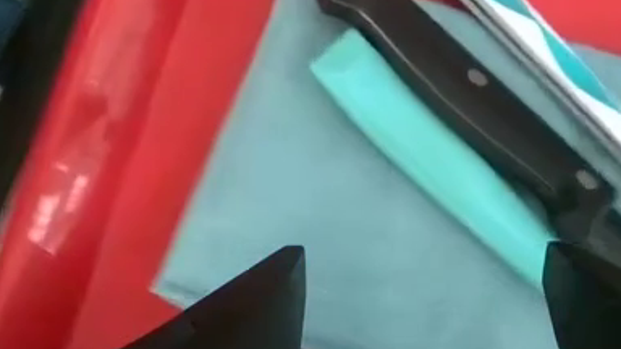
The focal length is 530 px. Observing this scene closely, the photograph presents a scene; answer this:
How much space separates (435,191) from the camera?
0.482ft

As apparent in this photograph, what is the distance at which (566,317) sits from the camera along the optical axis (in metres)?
0.09

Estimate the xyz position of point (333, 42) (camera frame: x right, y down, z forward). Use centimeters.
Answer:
(0.8, -4.0, 16.1)

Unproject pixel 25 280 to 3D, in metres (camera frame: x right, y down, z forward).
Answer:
(-0.094, 0.035, 0.186)

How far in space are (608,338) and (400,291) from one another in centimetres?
7.6

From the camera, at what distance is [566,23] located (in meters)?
0.15

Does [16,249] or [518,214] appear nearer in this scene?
[518,214]

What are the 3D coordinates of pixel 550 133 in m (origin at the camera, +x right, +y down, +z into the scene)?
(0.066, -0.011, 0.138)

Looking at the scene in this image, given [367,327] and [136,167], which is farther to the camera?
[136,167]

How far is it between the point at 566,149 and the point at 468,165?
1.07 inches

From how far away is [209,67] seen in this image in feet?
0.60

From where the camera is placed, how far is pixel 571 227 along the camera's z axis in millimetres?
132

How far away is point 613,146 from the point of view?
0.14m

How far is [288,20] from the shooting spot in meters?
0.17

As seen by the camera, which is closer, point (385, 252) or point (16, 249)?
point (385, 252)

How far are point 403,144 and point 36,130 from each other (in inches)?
5.28

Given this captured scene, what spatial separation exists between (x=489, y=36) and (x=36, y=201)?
0.16 metres

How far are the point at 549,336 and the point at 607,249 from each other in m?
0.03

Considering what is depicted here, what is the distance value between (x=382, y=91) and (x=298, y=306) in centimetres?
8.0

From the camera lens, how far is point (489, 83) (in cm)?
14.4

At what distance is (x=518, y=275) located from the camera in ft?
0.46
